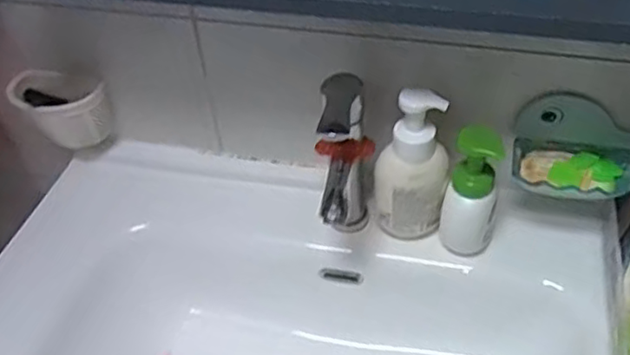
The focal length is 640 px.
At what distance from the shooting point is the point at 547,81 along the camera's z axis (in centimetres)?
70.6

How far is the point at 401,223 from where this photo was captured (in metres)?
0.75

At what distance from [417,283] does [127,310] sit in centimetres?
36.6

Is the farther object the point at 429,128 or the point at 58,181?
the point at 58,181

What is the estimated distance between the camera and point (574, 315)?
0.69 m

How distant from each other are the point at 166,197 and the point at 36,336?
22.2cm

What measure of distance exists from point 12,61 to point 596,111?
2.434ft

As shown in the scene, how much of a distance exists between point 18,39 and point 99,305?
0.36 meters

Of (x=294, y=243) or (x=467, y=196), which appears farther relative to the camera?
(x=294, y=243)

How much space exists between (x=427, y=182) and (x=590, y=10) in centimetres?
25.3

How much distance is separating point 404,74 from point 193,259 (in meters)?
0.36

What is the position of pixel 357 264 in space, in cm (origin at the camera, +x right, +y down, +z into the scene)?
(5.7, 11.5, 83.7)

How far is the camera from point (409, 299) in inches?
32.18

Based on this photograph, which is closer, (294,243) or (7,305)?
(7,305)

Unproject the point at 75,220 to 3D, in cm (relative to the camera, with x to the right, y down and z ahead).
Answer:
(-29.7, 5.4, 81.5)

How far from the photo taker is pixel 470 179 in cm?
70.7

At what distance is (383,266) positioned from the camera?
827 millimetres

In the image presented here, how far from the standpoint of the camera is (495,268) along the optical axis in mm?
762

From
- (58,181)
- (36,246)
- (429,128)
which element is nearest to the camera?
(429,128)

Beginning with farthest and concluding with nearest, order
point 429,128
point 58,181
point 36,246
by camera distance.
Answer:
point 58,181
point 36,246
point 429,128

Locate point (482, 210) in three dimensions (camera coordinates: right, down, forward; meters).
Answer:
(0.193, 0.038, 0.720)

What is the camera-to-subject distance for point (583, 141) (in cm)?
71.7

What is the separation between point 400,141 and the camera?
2.279ft
